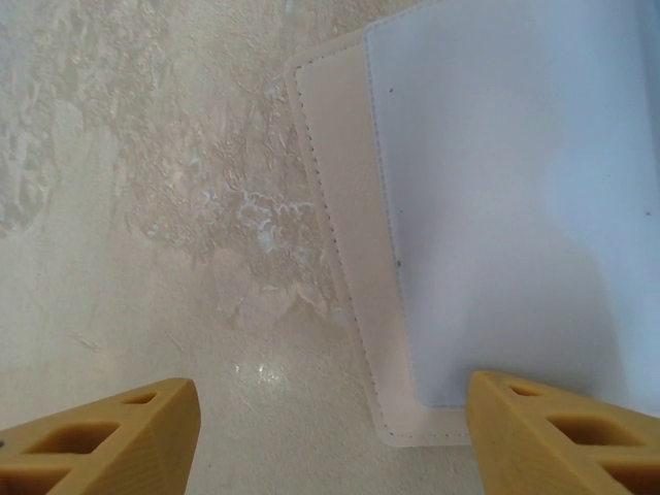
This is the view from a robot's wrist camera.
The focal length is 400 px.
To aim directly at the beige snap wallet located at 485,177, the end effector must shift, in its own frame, up.
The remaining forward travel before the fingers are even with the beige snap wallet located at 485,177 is 0.025 m.
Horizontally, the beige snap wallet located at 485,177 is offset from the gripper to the right.
